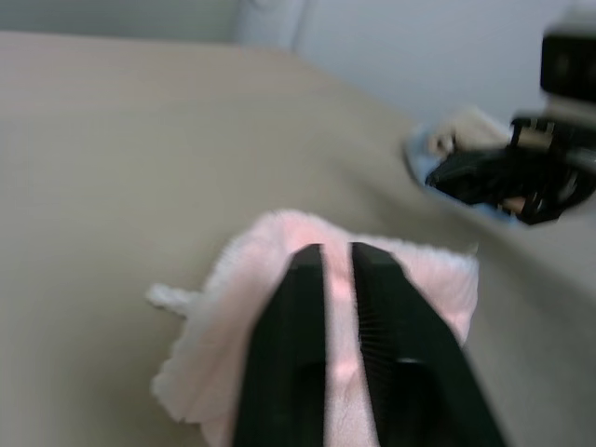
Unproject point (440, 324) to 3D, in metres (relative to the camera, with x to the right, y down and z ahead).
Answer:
(0.026, 0.018, 0.066)

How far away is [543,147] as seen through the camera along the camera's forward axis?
214 mm

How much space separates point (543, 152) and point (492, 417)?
20.7 centimetres

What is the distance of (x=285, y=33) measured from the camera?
3.062ft

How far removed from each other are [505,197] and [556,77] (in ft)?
0.234

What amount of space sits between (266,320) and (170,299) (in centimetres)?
17.2

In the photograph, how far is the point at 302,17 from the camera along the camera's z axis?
898 mm

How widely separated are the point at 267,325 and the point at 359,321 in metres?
0.020

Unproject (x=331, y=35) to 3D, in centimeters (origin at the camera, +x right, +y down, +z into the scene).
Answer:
(7.8, -45.3, 87.7)

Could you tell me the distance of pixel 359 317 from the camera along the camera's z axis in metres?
0.076

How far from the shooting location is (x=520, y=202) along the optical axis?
0.222m

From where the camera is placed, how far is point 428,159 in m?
0.467

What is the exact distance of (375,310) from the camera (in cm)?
6.8

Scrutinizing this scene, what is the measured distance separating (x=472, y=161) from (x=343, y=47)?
30.15 inches

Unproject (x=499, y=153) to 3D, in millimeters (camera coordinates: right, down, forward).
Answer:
(120, -43, 219)

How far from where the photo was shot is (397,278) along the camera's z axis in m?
0.076

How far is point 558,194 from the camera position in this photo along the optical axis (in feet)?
0.690
